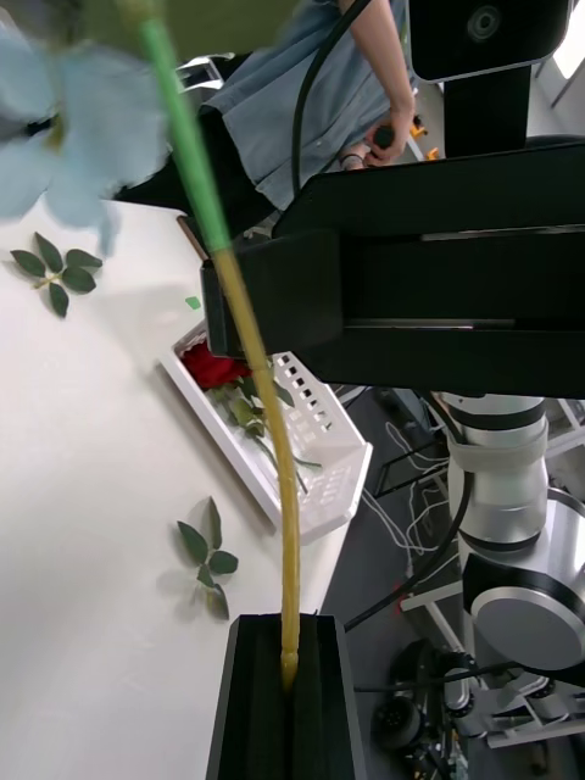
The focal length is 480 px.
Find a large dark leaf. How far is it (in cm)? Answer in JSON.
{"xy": [195, 545], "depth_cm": 55.9}
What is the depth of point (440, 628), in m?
2.683
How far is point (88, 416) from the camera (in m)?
0.534
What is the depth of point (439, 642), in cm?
272.4
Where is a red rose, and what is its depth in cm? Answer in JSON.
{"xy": [206, 369], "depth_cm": 69.0}
